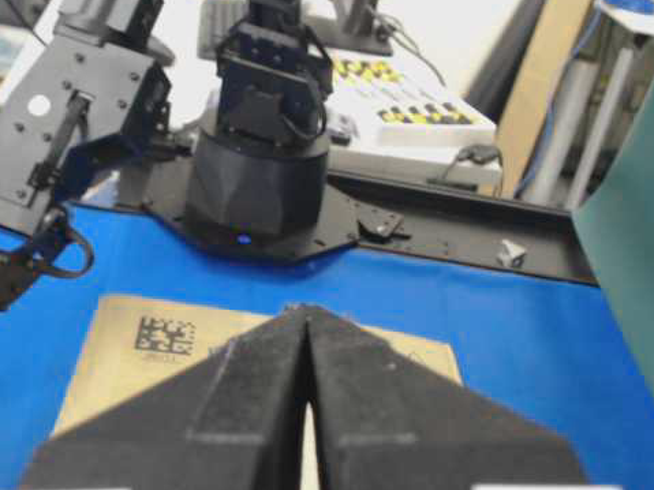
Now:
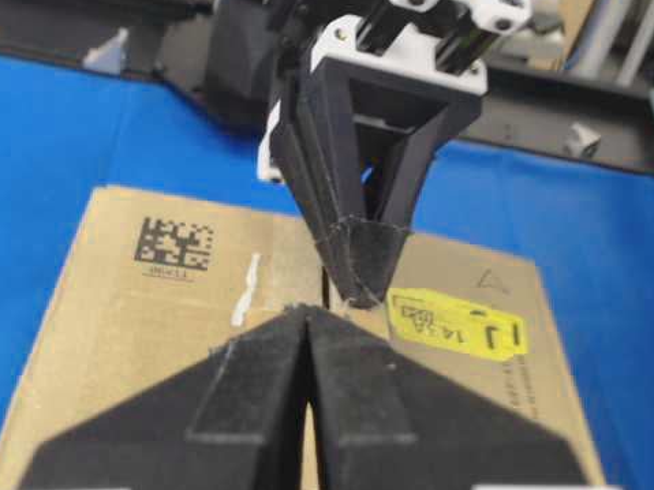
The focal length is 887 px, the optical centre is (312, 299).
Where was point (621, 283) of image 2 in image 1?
[543, 371]
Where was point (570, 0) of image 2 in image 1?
[519, 131]
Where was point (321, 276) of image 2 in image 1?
hidden
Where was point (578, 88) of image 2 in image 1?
[507, 208]
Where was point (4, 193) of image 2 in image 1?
[18, 307]
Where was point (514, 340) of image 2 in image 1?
hidden
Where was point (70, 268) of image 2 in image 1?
[84, 355]
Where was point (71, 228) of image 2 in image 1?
[75, 335]
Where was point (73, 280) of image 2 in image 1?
[87, 364]
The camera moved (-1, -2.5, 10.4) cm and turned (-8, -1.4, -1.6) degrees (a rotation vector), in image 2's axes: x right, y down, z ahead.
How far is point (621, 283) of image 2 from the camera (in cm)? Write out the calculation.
Match in image 1: (543, 371)
Lens distortion: small
Corrected for the turn = (543, 371) rotated by (8, 1.4, 1.6) degrees = (565, 254)
Disparity in x = 565 - 621 = -56 px
Pixels from centre = 565 - 312 = 253 px
Depth = (focal length * move right - pixels from centre * move ahead) / disparity = (887 * (-1) - 253 * 10.4) / (-56) = (-887 - 2631.2) / (-56) = -3518.2 / (-56) = 62.8 cm
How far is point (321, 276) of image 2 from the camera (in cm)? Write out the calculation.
Match in image 1: hidden, so can't triangulate
Estimated depth ≈ 37.2 cm
